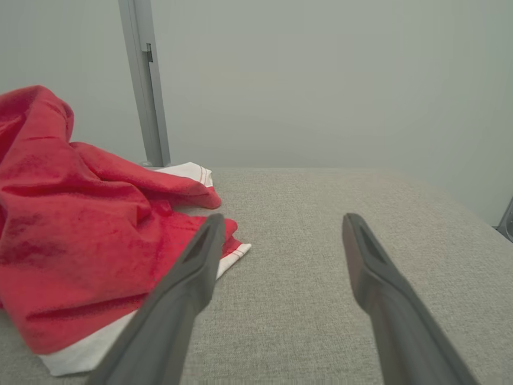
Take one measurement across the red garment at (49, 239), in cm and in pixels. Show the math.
Actual size: about 12.4 cm
Endpoints: (7, 311), (103, 151)
Size in the image = sqrt((103 - 7)^2 + (311 - 151)^2) = 187 px
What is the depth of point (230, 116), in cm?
67.2
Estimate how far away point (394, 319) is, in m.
0.067
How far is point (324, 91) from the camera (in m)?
0.663
